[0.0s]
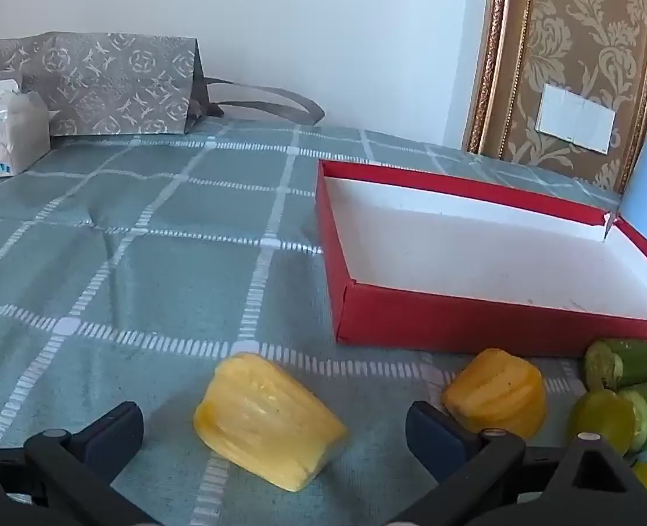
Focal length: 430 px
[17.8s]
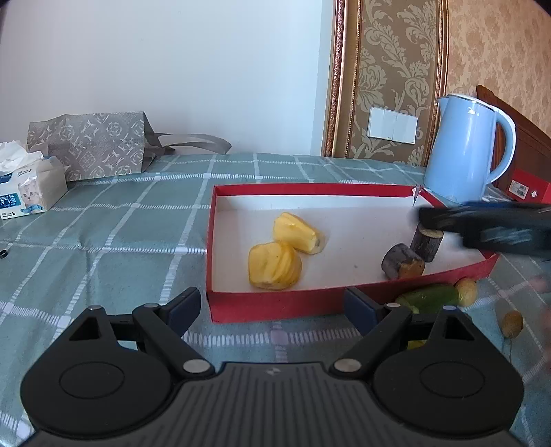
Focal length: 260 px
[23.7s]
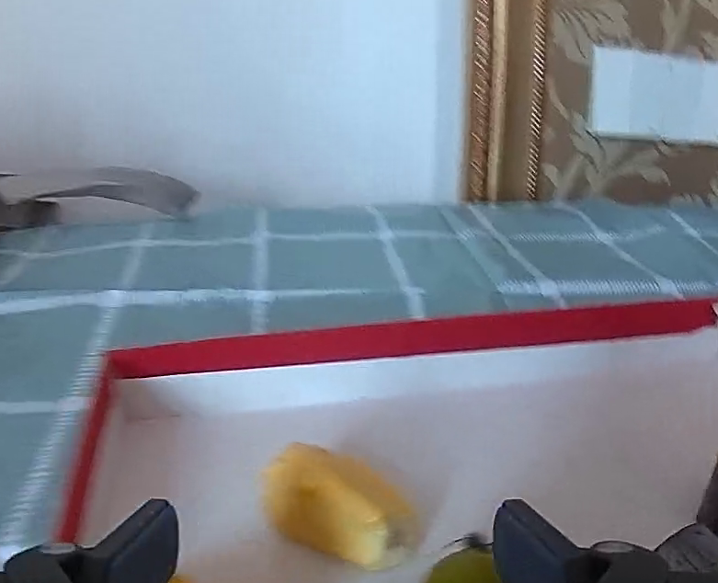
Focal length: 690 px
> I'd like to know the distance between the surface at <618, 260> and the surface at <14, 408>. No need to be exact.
41 centimetres
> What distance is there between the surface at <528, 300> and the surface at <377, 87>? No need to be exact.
I'd say 37 centimetres.
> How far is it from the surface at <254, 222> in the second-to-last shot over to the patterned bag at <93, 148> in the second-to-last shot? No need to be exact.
Roughly 36 centimetres.
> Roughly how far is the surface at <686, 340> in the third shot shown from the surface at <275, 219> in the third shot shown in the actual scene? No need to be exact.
Straight line: 33 centimetres.
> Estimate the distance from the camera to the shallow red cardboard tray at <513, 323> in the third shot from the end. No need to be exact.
Roughly 20 centimetres from the viewpoint.
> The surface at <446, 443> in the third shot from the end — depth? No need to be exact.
Looks like 11 centimetres.
